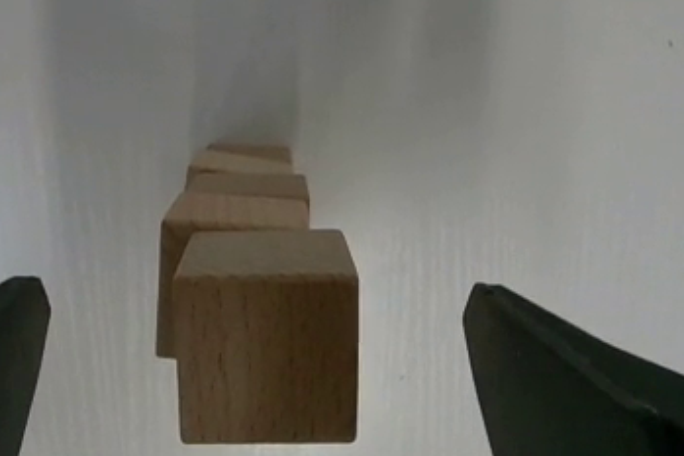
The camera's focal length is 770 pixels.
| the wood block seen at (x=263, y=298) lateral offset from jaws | 3 mm to the right. |
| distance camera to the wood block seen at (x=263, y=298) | 138 mm. |
